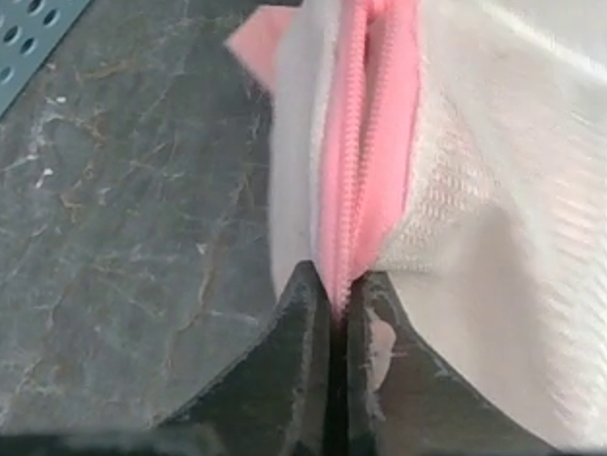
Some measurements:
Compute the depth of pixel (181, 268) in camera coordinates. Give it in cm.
34.9 cm.
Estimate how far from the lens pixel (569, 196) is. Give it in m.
0.159 m.
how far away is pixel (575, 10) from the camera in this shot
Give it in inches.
6.4 in.
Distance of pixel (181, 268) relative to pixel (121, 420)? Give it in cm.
6.5 cm.
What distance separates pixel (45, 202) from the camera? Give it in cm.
35.9 cm.
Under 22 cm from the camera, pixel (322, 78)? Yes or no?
Yes.
